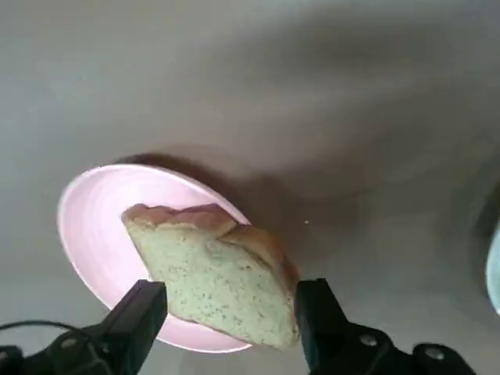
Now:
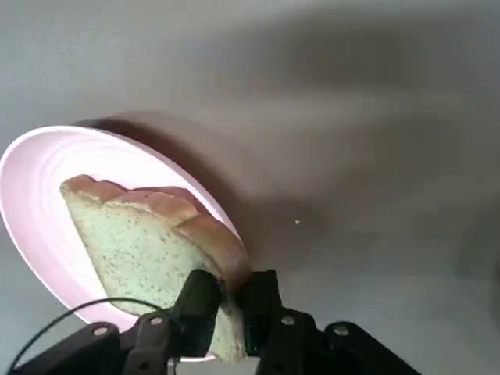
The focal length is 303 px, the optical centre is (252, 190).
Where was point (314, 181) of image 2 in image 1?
[315, 184]
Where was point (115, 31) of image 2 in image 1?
[145, 87]
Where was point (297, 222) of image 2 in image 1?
[306, 219]
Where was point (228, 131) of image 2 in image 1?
[242, 153]
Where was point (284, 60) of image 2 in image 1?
[280, 95]
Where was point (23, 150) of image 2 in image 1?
[79, 188]
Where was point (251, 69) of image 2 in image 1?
[254, 105]
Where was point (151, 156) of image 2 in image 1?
[185, 181]
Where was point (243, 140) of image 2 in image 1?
[254, 159]
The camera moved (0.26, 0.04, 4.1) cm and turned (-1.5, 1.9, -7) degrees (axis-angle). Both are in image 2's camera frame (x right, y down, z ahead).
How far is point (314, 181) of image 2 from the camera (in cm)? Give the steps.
Match in image 1: (315, 184)
Lens distortion: small
Corrected for the turn = (315, 184) rotated by (1.5, -1.9, 7) degrees = (305, 183)
Parallax in x = 305 − 314 = -9 px, too small to triangulate
Estimated depth ≈ 16.2 cm
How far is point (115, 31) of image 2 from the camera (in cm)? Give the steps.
Match in image 1: (145, 87)
Lens distortion: small
Corrected for the turn = (145, 87) rotated by (1.5, -1.9, 7) degrees = (147, 64)
Parallax in y = 64 − 31 = 33 px
Pixels from centre = 64 − 190 = -126 px
Depth = (focal length × move down − pixels from centre × move ahead) / parallax = (303 × 0.04 − (-126) × 4.1) / 33 = (12.12 − (-516.6)) / 33 = 528.72 / 33 = 16.0 cm
